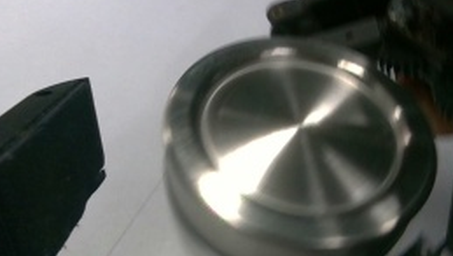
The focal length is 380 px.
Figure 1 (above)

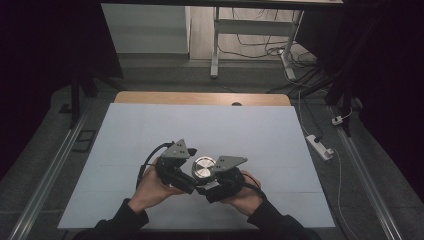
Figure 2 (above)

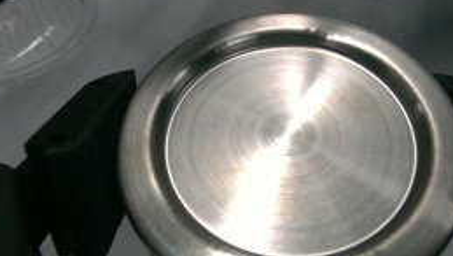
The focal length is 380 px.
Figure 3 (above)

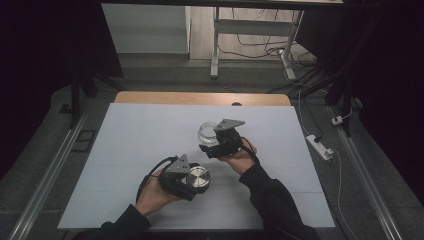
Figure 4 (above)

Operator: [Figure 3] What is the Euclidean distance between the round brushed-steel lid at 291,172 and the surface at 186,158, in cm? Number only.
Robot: 2.2
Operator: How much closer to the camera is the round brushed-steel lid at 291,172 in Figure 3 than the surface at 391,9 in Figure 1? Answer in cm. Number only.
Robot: 5.3
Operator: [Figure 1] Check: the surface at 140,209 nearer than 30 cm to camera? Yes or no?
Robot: yes
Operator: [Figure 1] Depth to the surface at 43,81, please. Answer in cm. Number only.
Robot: 31.0
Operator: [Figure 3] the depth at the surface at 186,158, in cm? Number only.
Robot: 8.1
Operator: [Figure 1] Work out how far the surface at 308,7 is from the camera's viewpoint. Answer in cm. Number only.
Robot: 15.3
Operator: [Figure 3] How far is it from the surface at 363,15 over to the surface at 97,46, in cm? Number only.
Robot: 16.5
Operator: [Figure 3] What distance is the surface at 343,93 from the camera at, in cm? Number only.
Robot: 8.5
